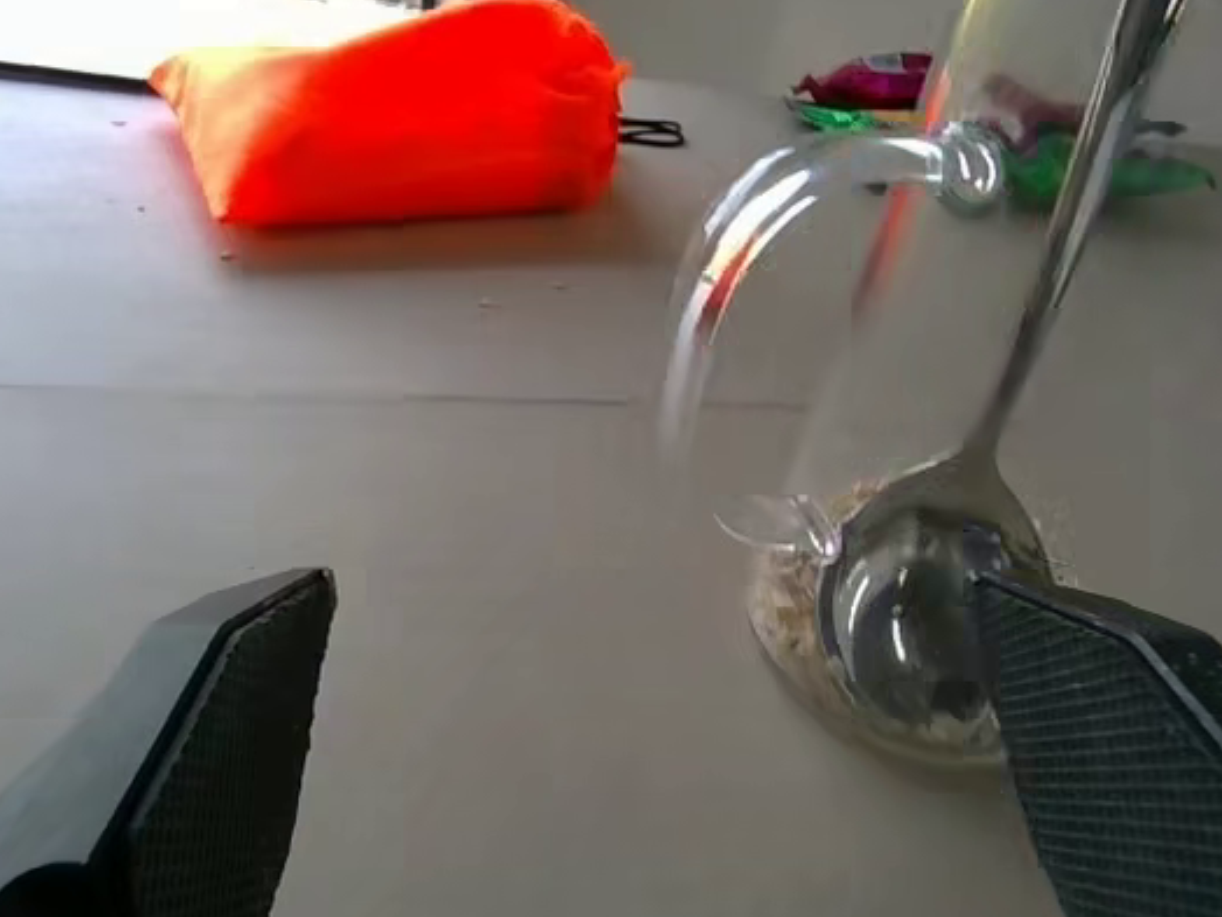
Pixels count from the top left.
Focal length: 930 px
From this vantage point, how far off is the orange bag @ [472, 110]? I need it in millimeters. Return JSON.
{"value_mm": 328}
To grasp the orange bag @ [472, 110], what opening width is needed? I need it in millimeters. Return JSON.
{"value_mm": 63}
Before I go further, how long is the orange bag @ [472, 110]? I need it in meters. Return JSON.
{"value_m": 0.165}
